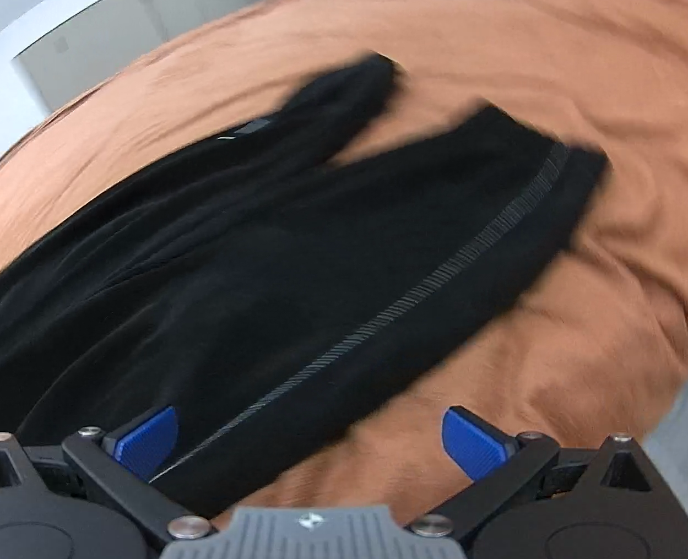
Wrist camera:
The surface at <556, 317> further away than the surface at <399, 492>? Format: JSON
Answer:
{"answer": true}
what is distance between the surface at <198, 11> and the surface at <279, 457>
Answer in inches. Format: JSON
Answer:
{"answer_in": 166.5}
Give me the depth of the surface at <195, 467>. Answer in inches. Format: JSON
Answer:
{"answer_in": 6.8}
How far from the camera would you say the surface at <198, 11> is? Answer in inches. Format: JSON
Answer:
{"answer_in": 123.7}
